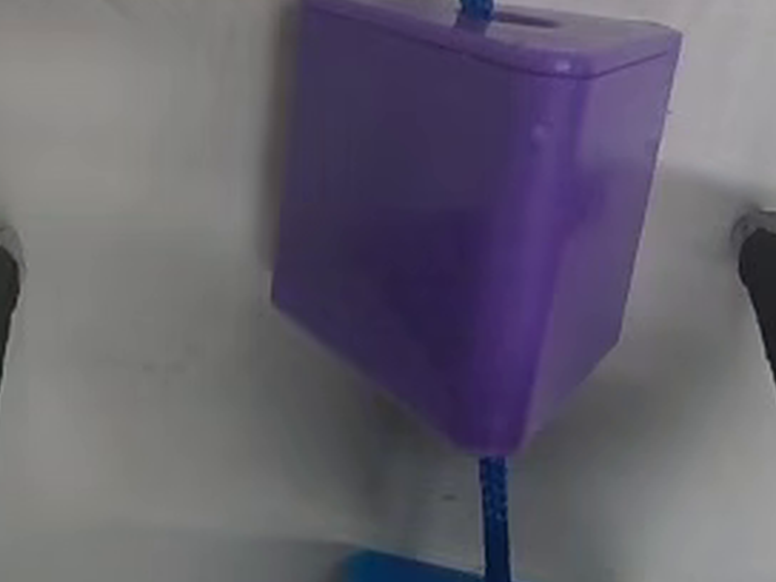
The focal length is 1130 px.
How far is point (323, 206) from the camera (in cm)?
8.9
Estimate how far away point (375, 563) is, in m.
0.110
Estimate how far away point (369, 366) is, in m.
0.088
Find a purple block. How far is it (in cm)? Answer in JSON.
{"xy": [466, 158], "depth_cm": 7.8}
